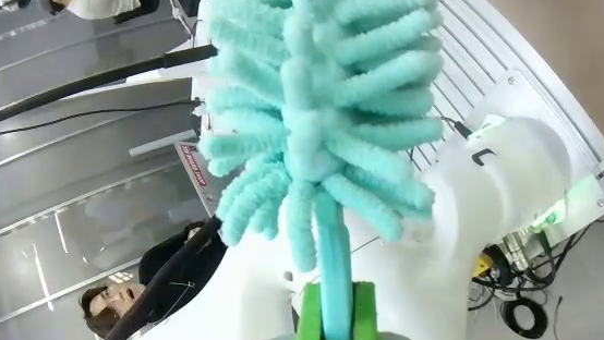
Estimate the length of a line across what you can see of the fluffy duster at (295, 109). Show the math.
Actual size ≈ 6.7 cm
Endpoints: (207, 109), (431, 109)
Apparent size = 431 - 207 = 224 px
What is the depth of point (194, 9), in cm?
207.5
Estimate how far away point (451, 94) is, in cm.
59.3
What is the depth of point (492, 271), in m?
0.594
